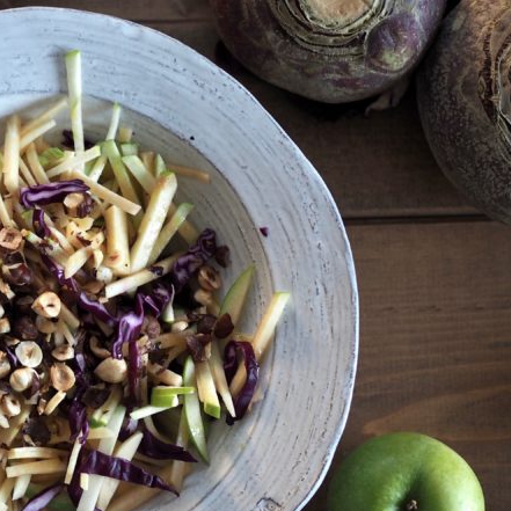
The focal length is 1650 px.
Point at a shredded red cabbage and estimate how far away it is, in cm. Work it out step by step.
Location: (119, 471)
Endpoints: (80, 458), (177, 491)
Span in pixels = √((177 − 80)² + (491 − 458)²) = 102 px
True span ≈ 4.4 cm
Distance = focal length × true span ÷ span in pixels = 1650 × 4.4 ÷ 102 = 71.2 cm
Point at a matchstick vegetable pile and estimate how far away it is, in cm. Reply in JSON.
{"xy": [45, 334], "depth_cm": 70.8}
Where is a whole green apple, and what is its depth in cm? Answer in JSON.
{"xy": [407, 510], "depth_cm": 78.2}
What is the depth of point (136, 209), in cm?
71.6
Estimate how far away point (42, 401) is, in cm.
70.8
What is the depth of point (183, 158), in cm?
73.7
